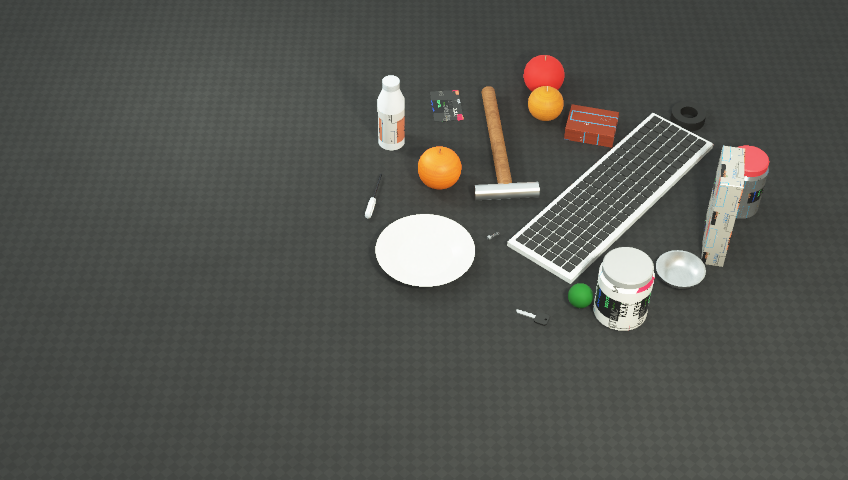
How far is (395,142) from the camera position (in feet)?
7.596

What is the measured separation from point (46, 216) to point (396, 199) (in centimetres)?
59.4

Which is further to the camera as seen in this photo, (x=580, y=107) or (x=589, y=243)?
(x=580, y=107)

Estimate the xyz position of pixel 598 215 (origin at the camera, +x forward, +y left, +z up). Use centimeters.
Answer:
(219.6, -29.5, 4.1)

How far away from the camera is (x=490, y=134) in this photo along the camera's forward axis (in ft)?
7.649

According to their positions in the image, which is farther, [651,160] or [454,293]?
[651,160]

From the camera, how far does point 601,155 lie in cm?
232.4

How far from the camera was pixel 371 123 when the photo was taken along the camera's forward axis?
2.377 m

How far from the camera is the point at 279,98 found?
2.423 metres

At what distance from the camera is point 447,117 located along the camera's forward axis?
2.390m

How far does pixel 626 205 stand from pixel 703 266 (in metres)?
0.185

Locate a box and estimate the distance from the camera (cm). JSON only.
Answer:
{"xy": [591, 125], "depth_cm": 233.8}

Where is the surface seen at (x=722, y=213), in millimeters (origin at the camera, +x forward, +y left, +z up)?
(2055, -472, 42)

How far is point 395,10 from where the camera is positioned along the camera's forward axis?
2615 mm

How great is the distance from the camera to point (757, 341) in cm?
203.1

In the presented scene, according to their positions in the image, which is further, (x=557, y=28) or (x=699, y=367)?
(x=557, y=28)

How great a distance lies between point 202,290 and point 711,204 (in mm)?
836

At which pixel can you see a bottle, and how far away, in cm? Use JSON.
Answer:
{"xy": [391, 114], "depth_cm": 226.6}

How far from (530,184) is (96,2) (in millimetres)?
1005
